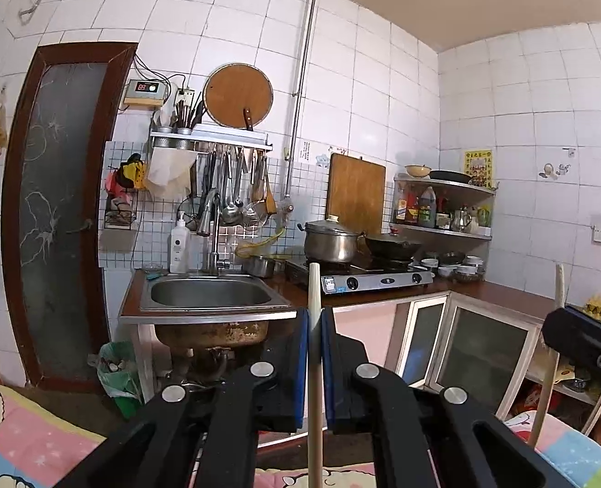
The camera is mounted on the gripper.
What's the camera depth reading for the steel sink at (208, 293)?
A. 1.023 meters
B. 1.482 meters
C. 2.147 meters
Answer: A. 1.023 meters
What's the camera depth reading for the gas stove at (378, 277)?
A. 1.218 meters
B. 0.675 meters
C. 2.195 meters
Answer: A. 1.218 meters
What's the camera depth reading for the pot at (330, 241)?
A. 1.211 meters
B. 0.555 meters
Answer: A. 1.211 meters
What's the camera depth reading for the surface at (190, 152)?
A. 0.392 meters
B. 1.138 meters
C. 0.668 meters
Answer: B. 1.138 meters
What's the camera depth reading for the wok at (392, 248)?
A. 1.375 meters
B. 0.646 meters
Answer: A. 1.375 meters
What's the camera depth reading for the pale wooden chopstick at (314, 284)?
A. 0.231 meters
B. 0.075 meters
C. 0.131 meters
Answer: C. 0.131 meters
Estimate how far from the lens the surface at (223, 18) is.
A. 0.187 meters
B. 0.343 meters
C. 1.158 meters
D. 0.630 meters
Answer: C. 1.158 meters
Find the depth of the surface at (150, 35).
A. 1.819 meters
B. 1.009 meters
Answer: B. 1.009 meters
